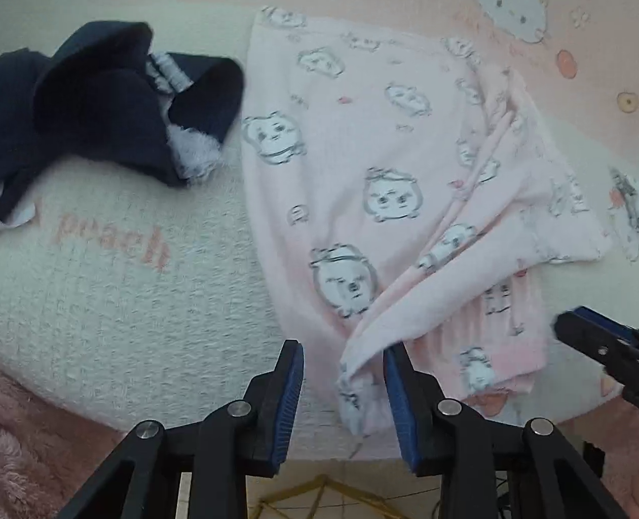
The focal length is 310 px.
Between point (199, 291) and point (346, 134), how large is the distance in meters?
0.144

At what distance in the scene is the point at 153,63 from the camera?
0.174m

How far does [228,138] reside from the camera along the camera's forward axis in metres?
0.193

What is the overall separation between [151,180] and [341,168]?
124 millimetres

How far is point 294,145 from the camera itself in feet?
0.648

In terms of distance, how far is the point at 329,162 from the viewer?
0.199 metres

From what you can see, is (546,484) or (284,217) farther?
(284,217)

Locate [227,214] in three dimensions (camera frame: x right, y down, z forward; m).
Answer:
(-0.056, -0.027, 0.181)

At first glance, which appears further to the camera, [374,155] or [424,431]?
[374,155]

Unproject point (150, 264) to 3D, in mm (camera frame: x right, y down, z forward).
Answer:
(-98, 2, 163)

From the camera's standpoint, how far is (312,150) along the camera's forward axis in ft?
0.654

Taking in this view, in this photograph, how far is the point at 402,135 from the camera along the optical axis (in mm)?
219

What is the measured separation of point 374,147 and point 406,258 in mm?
85

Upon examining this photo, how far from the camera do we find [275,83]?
21.4 centimetres

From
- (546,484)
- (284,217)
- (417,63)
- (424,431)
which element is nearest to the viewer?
(546,484)

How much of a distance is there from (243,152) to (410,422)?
7.08 inches

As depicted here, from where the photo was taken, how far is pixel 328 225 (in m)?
0.184

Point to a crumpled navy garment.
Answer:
[94, 110]
